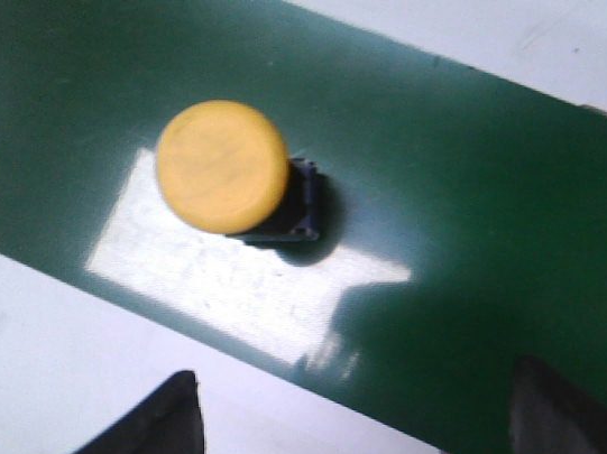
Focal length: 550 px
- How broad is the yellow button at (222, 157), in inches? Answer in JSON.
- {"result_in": 1.3}
